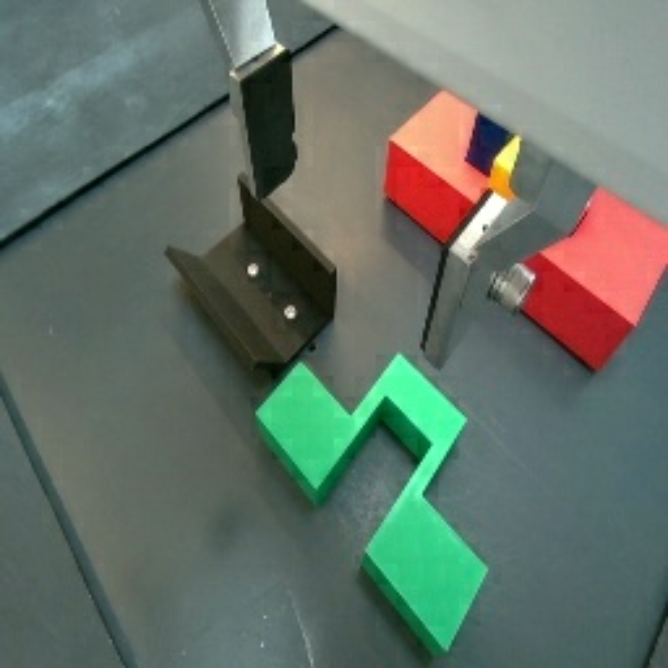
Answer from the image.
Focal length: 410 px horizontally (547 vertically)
Is it the point at [267, 155] or the red board at [431, 165] that's farther from the camera? Tell me briefly.
Answer:
The red board at [431, 165] is farther.
What's the z-distance of the black fixture at [257, 290] from the camera? Tell me briefly.
Answer:
It's roughly 36.0cm from the lens.
Which is nearest the camera out of the point at [35, 56] and the point at [69, 491]? Tell me briefly.
Answer:
Looks like the point at [69, 491].
